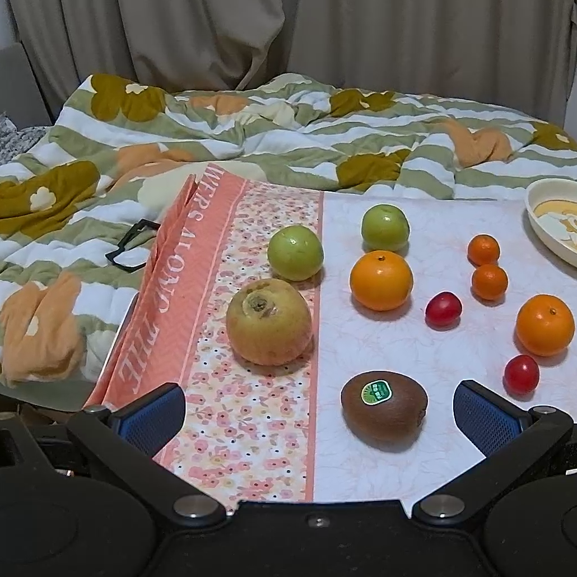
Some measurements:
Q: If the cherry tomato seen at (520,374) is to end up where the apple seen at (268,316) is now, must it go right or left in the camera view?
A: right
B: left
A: B
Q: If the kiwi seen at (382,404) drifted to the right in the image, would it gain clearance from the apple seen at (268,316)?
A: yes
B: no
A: A
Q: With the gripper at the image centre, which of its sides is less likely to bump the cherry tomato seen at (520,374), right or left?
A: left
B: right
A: A
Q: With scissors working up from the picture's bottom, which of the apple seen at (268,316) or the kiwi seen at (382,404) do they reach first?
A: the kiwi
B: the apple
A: A
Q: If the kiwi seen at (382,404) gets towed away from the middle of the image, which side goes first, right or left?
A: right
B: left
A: A
